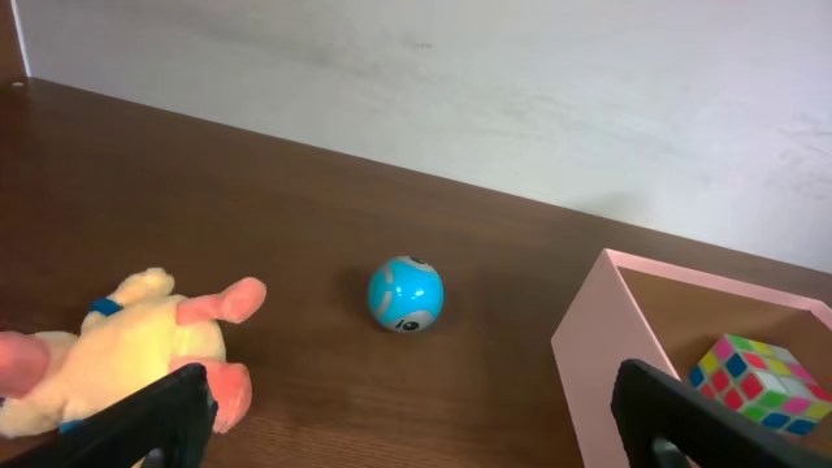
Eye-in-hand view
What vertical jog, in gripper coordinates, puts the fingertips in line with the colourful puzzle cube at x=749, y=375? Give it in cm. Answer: down by 15.8 centimetres
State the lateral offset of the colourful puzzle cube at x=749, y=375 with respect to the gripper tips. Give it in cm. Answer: right by 24.7 centimetres
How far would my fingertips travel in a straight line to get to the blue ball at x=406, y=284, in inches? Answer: around 8.5 inches
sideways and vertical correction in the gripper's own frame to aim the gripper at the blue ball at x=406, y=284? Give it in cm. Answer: left by 0.8 centimetres, down by 9.7 centimetres
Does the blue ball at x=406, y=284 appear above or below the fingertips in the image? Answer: above
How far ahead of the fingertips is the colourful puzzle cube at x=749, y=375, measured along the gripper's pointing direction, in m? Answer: around 0.163 metres
